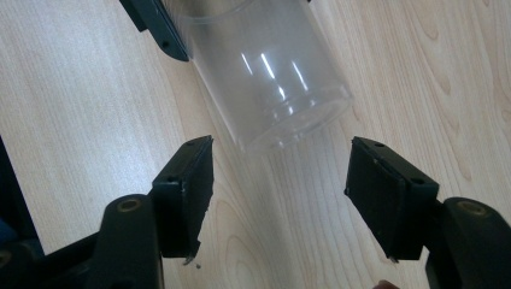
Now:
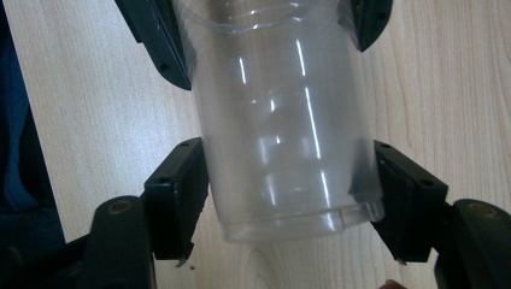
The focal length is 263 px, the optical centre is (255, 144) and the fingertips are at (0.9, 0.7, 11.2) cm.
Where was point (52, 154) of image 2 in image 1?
[24, 171]
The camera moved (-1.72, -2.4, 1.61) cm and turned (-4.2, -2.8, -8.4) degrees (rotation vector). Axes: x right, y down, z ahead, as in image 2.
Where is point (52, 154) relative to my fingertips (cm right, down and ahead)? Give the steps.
In image 1: (24, 171)
Lens distortion: small
Corrected for the turn = (24, 171) rotated by (4.2, 2.8, 8.4) degrees = (46, 119)
Parallax in y = 119 − 154 = -35 px
Pixels from centre = 119 − 144 = -25 px
Depth = (focal length × move down − pixels from centre × move ahead) / parallax = (263 × (-2.4) − (-25) × 1.61) / (-35) = (-631.2 − (-40.25)) / (-35) = -590.95 / (-35) = 16.9 cm
Right of the camera ≈ -13.2 cm
Down from the camera ≈ 0.7 cm
From the fingertips = (right, down, depth) − fingertips = (-13.2, 0.7, 16.9) − (0.9, 0.7, 11.2) = (-14.1, 0.0, 5.7) cm
Between the fingers? no
